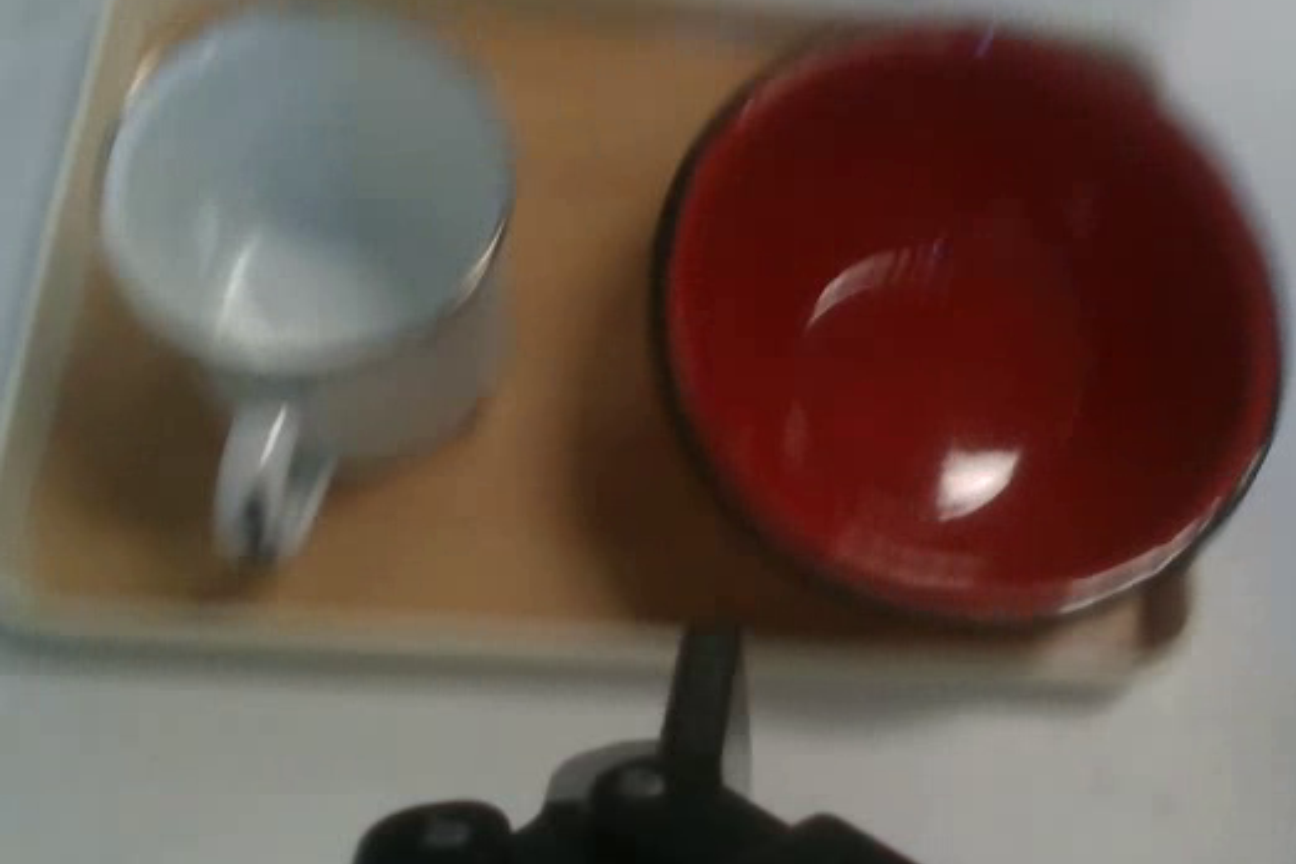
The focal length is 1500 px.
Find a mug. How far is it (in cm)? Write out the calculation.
Location: (311, 237)
Edges: (234, 15), (406, 451)
Span in the image = √((406 - 234)² + (451 - 15)²) = 469 px
True span ≈ 10.7 cm
Distance from the camera = focal length × true span / span in the image = 1500 × 10.7 / 469 = 34.2 cm
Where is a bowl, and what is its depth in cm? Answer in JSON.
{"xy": [969, 311], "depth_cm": 41.4}
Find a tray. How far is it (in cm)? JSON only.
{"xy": [584, 522], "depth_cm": 38.6}
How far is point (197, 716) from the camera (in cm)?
35.5
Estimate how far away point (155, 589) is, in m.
0.362
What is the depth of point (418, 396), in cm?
34.6
